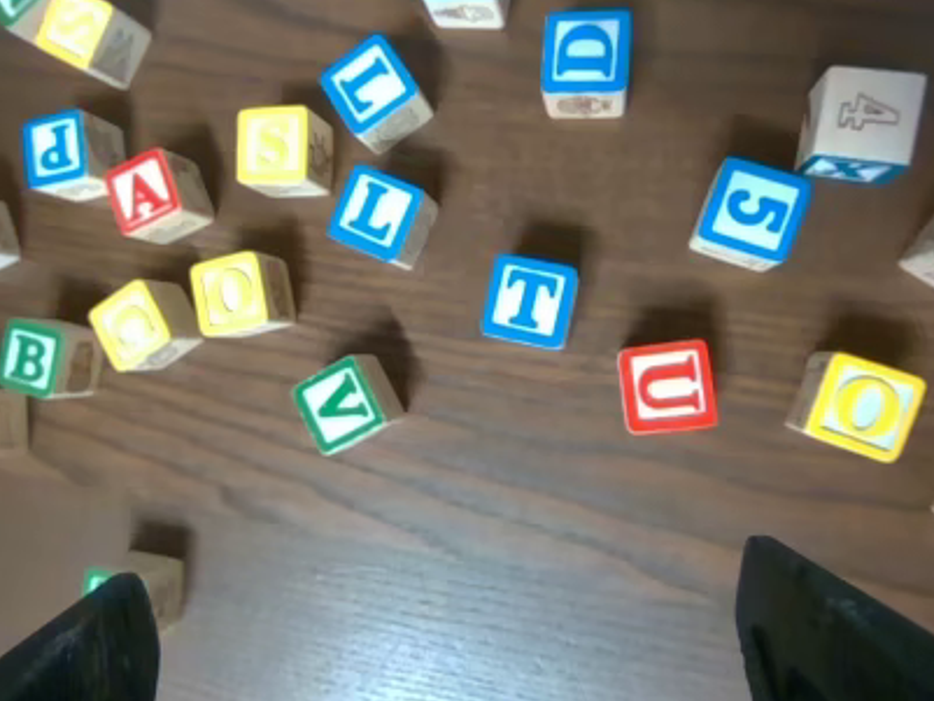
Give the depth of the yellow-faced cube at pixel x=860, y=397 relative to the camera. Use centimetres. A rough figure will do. 25 centimetres
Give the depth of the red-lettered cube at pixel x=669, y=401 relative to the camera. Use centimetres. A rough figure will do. 26 centimetres
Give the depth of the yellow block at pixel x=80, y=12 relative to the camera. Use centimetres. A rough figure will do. 32 centimetres
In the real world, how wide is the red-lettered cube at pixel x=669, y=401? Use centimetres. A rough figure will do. 3 centimetres
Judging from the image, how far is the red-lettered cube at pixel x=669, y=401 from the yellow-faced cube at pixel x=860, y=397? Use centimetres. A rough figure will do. 6 centimetres
